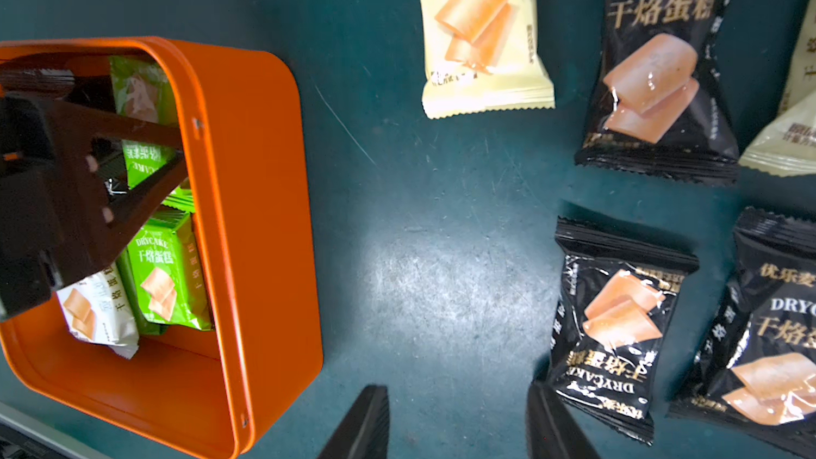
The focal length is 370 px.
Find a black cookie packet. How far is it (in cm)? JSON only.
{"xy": [620, 276], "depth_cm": 14.4}
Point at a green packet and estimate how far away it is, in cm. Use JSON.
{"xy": [163, 249], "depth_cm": 20.4}
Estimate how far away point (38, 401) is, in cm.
36.8
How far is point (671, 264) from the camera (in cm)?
14.2
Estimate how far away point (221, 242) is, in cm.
15.4
